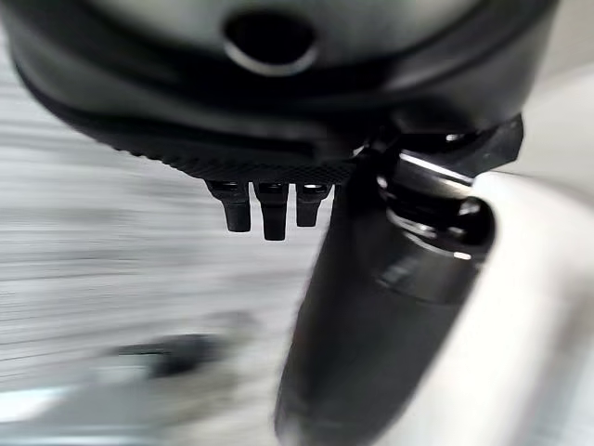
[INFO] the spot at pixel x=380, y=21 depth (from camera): 4.3 centimetres
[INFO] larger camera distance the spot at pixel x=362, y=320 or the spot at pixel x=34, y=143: the spot at pixel x=34, y=143
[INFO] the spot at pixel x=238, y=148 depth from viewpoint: 6.5 centimetres
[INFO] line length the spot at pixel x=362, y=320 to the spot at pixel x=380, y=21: 7.0 centimetres
